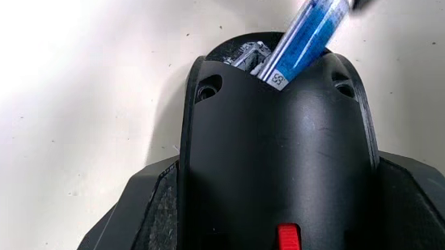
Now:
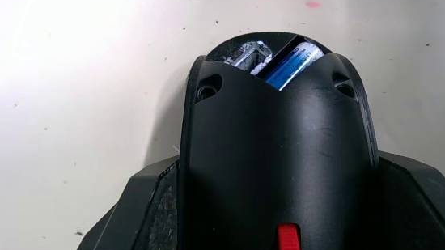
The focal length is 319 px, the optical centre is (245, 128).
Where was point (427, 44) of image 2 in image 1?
[433, 43]
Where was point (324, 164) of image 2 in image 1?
moved
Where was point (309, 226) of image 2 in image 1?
moved
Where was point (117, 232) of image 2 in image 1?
on the gripper
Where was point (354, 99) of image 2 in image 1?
on the gripper
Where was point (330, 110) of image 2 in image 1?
on the gripper
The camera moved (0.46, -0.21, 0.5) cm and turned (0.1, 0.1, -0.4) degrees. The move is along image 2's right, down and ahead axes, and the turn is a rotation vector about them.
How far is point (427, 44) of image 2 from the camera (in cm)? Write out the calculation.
Match in image 1: (433, 43)
Lens distortion: small
Corrected for the turn = (433, 43) rotated by (-0.1, -0.1, 0.4) degrees = (433, 45)
Parallax in x = 433 - 427 = 6 px, too small to triangulate
Depth ≈ 13.3 cm
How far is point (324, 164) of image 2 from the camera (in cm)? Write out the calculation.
Match in image 1: it moved, so can't triangulate
Depth ≈ 8.6 cm
